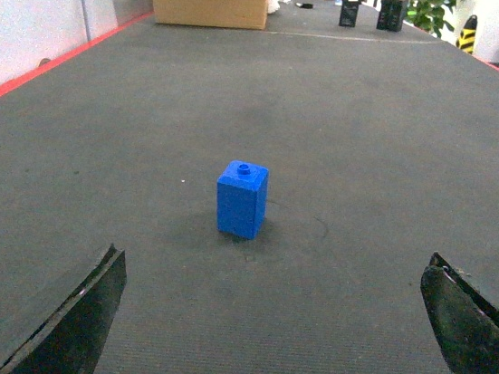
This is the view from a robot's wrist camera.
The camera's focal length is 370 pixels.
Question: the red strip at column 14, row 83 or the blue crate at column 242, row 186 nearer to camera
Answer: the blue crate

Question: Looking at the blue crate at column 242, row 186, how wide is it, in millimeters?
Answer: approximately 54 millimeters

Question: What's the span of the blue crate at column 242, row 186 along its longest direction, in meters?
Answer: approximately 0.08 meters

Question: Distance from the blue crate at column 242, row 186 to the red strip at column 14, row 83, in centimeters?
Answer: approximately 71 centimeters

